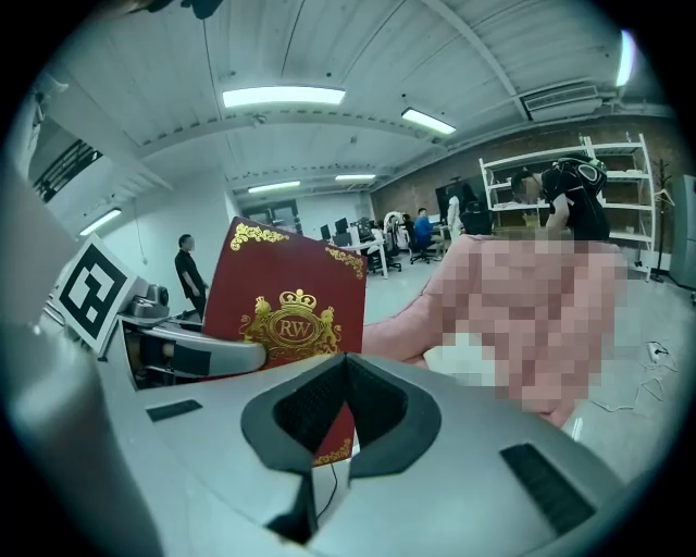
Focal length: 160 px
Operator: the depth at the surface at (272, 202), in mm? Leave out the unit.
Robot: 4295
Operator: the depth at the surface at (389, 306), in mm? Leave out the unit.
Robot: 2053
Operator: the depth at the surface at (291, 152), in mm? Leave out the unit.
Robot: 2698
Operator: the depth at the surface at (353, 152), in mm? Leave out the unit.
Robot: 3199
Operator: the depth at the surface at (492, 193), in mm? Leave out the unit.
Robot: 2239
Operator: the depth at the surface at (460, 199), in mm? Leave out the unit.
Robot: 2587
